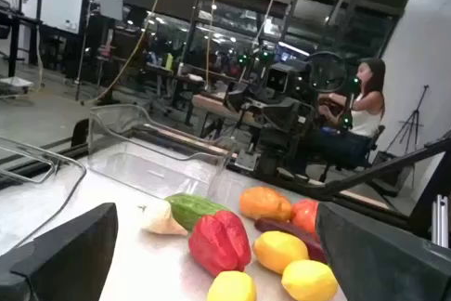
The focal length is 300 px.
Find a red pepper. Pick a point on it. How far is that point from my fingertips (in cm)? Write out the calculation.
Where the fingertips would meet: at (217, 218), depth ≈ 11.0 cm
Red pepper: at (218, 241), depth ≈ 35.4 cm
Forward = object depth - fingertip depth = 35.4 - 11.0 = 24.4 cm
Right of the fingertips ≈ 2.4 cm
Down from the fingertips ≈ 7.0 cm
Distance = √(forward² + right² + down²) = √(24.4² + 2.4² + 7.0²) = 25.5 cm
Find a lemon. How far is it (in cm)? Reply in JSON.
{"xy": [309, 281], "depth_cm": 34.7}
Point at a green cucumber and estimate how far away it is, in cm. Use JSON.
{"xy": [191, 205], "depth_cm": 44.2}
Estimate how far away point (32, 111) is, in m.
3.412
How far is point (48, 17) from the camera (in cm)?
428.1
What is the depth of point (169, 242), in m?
0.407
